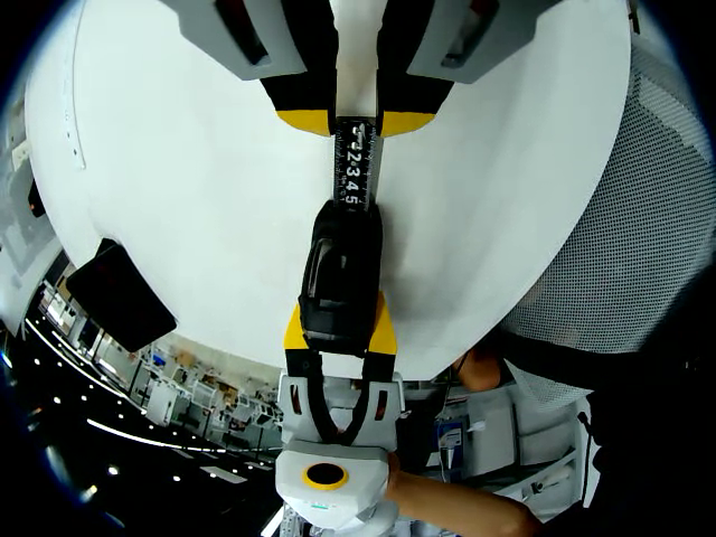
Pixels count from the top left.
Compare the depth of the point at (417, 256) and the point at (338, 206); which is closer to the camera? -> the point at (338, 206)
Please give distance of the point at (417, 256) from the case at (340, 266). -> roughly 9 centimeters
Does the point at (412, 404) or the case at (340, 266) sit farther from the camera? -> the point at (412, 404)
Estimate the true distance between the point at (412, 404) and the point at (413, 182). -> roughly 108 centimeters
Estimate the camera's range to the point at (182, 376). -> roughly 285 centimeters
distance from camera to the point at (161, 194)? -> roughly 17 centimeters
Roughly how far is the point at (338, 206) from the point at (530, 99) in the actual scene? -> roughly 15 centimeters
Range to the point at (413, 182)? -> roughly 15 centimeters
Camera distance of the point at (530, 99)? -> roughly 10 centimeters
